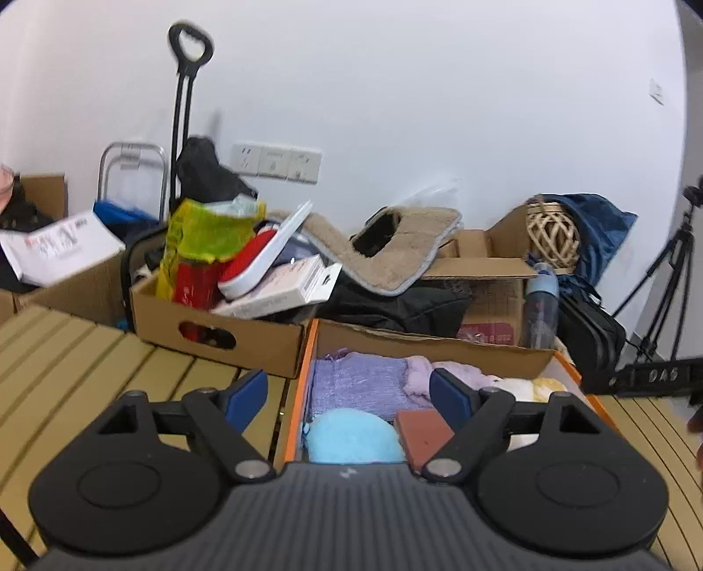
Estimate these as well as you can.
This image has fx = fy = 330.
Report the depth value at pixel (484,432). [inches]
2.8 inches
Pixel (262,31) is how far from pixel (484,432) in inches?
40.8 inches
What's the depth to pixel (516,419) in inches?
3.3 inches
